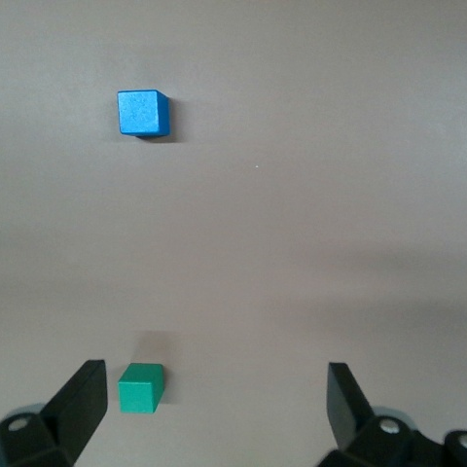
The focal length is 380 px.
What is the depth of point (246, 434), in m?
0.573
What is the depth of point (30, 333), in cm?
56.2
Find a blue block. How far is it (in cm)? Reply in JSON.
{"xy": [142, 109], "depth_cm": 44.5}
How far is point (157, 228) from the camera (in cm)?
52.0
